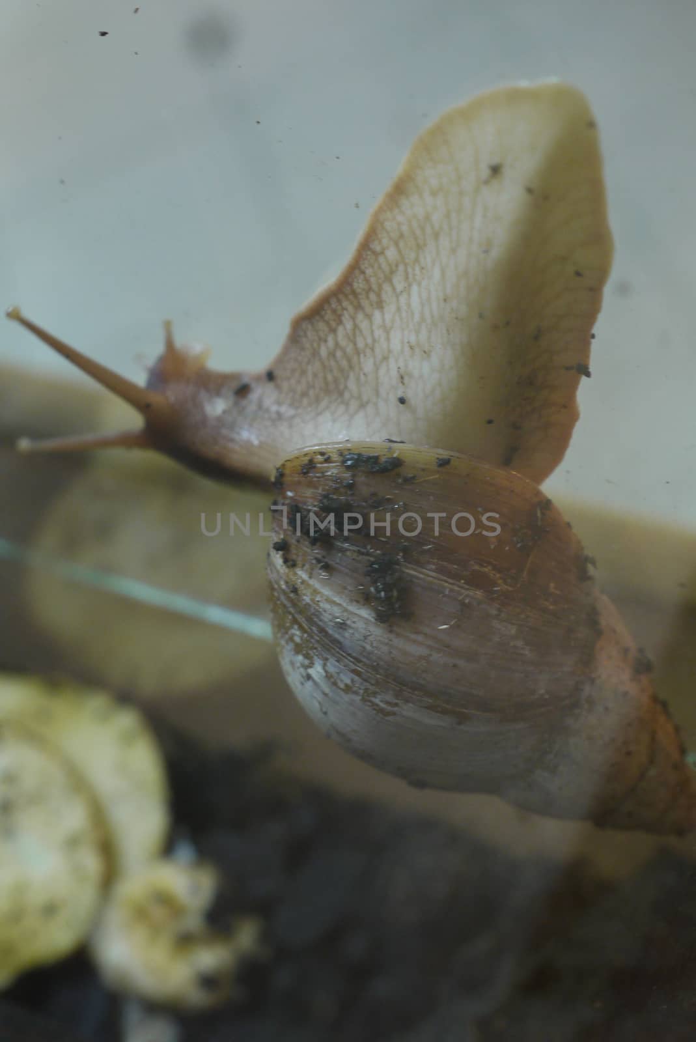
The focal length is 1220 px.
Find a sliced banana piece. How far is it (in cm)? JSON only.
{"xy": [169, 938], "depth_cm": 20.0}
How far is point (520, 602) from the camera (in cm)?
12.6
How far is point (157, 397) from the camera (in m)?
0.153
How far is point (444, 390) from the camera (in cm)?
13.2
